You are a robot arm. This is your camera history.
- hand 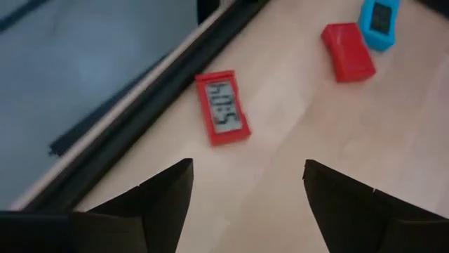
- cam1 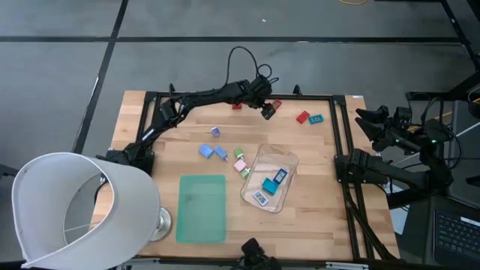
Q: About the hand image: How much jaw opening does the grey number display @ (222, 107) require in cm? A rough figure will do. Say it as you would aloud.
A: Two centimetres
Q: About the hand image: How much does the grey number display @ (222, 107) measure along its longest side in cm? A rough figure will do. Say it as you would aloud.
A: Four centimetres
